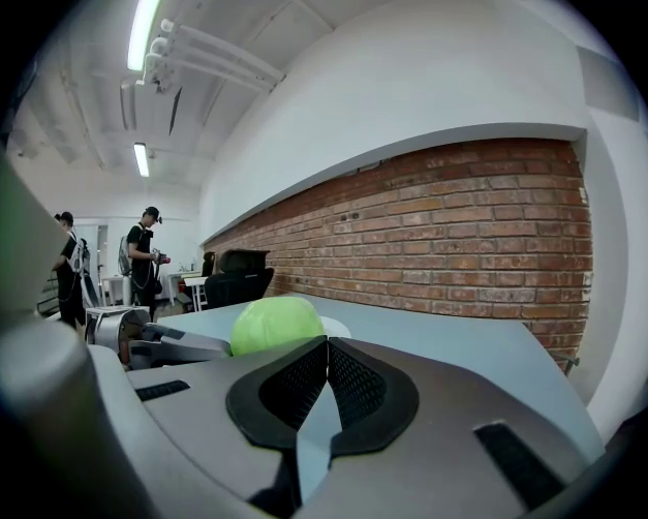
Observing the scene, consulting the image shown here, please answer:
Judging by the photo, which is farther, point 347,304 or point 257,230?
point 257,230

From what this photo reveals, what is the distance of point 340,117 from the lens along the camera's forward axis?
0.602 m

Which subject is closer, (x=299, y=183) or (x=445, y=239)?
(x=445, y=239)

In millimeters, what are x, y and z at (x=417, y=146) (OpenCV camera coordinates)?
(351, -432, 459)

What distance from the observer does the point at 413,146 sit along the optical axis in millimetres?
462

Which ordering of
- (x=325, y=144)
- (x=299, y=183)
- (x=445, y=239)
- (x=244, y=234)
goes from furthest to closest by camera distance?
(x=244, y=234) → (x=299, y=183) → (x=325, y=144) → (x=445, y=239)

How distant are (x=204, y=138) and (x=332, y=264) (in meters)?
3.101

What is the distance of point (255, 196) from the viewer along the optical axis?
114.2 cm

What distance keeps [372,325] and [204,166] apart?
4128 mm

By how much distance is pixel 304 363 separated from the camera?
0.080 meters

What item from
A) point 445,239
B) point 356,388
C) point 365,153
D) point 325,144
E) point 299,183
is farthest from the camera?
point 299,183

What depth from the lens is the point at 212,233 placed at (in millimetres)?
2192

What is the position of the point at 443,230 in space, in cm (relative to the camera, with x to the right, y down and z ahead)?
(44.3, -11.0, 48.5)

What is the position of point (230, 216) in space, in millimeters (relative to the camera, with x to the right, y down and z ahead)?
(-1028, -472, 1550)

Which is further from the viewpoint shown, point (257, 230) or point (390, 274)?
point (257, 230)

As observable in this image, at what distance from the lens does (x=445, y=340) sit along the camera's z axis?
0.333 meters

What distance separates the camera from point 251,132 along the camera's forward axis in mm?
1304

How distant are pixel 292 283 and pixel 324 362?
993 millimetres

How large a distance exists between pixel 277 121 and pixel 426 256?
1399mm

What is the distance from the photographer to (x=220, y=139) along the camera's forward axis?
1983 mm

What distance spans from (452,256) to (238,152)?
2.223 meters

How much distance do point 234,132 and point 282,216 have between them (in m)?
1.985

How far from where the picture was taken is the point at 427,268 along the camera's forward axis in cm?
52.9
